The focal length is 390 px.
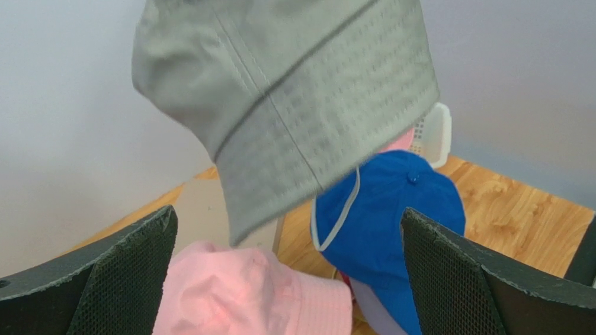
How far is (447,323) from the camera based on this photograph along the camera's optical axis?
0.106 meters

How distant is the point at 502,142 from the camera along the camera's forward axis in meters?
0.858

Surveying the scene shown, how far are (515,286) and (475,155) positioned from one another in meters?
0.916

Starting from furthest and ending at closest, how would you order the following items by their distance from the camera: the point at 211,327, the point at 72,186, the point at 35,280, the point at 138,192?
the point at 138,192 → the point at 72,186 → the point at 211,327 → the point at 35,280

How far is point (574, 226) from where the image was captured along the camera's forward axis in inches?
28.58

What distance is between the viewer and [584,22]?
0.664 m

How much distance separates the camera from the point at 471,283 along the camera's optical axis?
0.305 feet

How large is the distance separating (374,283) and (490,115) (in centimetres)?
56.5

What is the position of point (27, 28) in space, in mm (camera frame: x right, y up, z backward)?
(-390, 201, -540)

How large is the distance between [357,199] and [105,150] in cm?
49.5

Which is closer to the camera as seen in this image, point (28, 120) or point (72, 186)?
point (28, 120)

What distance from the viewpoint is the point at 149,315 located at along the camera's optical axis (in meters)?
0.122

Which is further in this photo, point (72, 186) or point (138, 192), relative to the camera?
point (138, 192)

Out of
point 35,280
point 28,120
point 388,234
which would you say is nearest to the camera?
point 35,280

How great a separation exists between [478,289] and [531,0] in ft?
2.593

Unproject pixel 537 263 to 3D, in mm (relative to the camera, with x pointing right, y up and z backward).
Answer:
(410, -166, -664)

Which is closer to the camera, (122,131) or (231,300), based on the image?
(231,300)

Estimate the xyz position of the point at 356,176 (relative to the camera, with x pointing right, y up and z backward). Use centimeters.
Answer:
(7.2, -1.1, -47.7)

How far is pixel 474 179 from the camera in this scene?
0.847 metres

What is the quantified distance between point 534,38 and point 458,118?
0.228 meters

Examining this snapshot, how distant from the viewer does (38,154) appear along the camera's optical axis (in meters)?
0.618

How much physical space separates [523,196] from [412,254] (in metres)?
0.787

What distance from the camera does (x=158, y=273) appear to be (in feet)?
0.427
